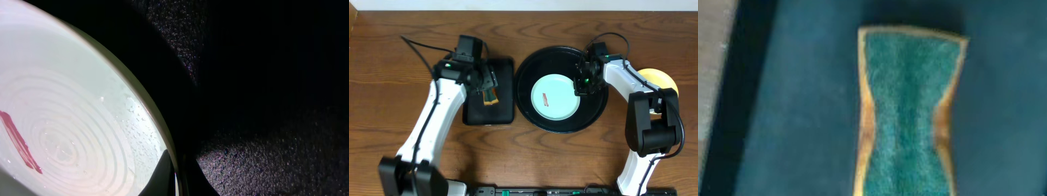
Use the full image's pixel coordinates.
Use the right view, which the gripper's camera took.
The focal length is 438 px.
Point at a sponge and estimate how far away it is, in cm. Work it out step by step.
Pixel: (910, 119)
Edge pixels: (859, 117), (949, 120)
Size in pixels = sqrt((949 - 859)^2 + (120 - 117)^2) = 90 px
True size: about 4.7 cm
Distance = focal length * true size / size in pixels = 438 * 4.7 / 90 = 22.9 cm
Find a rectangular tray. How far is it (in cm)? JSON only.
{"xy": [1025, 41], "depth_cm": 24.6}
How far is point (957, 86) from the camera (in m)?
0.246
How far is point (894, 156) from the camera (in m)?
0.218
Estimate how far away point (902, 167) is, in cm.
22.1
